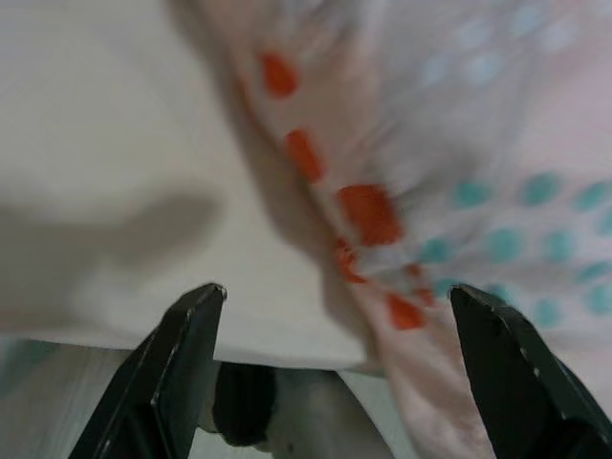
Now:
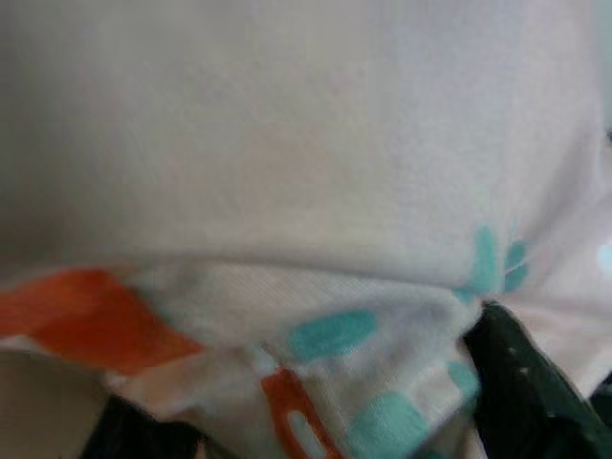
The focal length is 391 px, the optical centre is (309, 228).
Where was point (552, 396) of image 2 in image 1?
on the gripper
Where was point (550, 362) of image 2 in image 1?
on the gripper
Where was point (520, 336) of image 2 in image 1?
on the gripper
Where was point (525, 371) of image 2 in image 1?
on the gripper
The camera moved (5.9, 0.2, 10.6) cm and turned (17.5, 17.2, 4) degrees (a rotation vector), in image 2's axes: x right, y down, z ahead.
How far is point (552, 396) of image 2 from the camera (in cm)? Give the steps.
Match in image 1: it moves with the camera, so can't triangulate
Depth by eye ≈ 6.6 cm
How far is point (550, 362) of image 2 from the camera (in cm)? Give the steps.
Match in image 1: it moves with the camera, so can't triangulate
Depth by eye ≈ 7.3 cm
